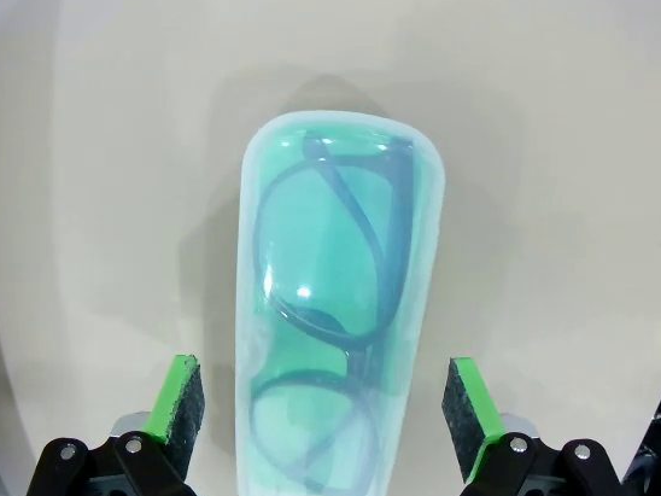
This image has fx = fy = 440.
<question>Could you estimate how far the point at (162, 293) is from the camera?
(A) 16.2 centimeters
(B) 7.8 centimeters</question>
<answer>(A) 16.2 centimeters</answer>
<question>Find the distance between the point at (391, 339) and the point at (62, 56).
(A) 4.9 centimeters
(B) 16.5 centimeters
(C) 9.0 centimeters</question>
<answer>(B) 16.5 centimeters</answer>
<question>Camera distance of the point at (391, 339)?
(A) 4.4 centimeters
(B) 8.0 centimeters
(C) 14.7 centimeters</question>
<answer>(C) 14.7 centimeters</answer>
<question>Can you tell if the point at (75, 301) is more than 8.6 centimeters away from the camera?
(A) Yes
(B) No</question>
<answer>(A) Yes</answer>
